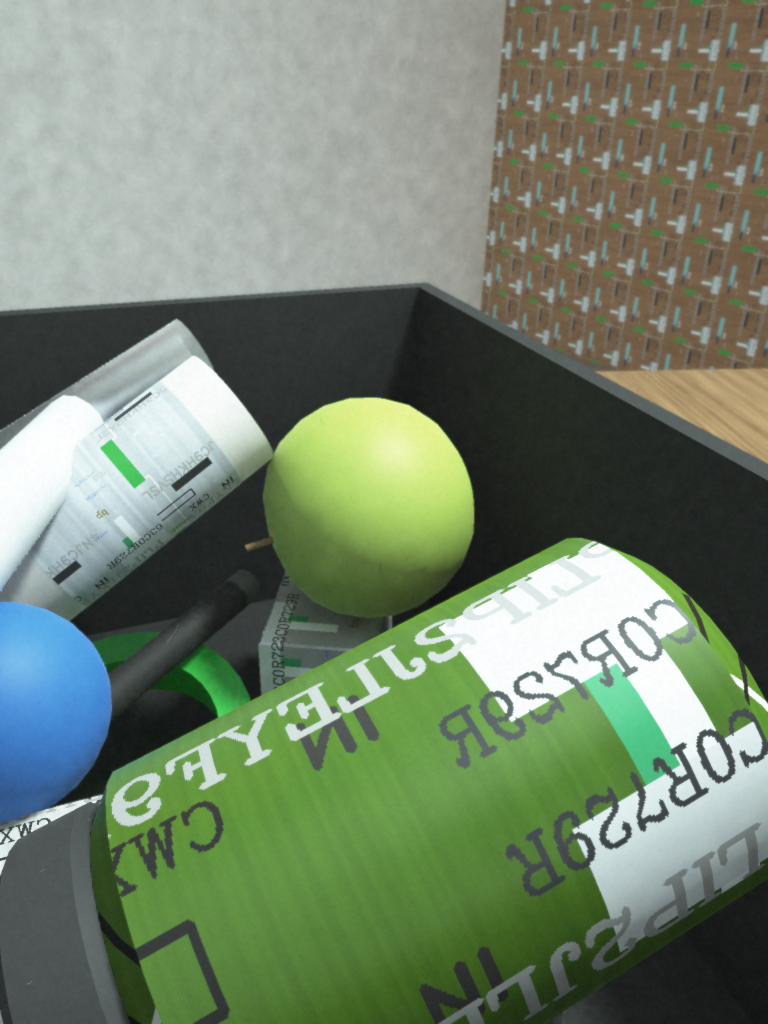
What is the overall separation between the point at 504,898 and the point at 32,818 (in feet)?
0.446

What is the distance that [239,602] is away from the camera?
33.1 centimetres

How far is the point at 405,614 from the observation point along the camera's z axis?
44.2cm

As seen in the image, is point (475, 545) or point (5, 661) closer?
point (5, 661)

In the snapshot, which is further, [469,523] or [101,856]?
[469,523]

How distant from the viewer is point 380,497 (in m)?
0.266

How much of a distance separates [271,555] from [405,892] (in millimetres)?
335

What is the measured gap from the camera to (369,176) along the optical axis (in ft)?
9.685

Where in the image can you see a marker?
(180, 640)

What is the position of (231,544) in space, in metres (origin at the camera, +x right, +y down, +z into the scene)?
(-0.080, 0.017, 0.426)

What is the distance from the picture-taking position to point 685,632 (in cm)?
12.6

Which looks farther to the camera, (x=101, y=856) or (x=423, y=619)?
(x=423, y=619)

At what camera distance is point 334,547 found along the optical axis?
27.0cm

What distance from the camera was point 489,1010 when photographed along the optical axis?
0.376 feet

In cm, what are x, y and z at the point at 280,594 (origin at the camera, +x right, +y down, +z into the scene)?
(-4.2, 3.3, 32.8)

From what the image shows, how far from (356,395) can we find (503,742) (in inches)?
12.25

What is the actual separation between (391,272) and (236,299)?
9.666ft

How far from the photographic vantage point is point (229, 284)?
2753 mm
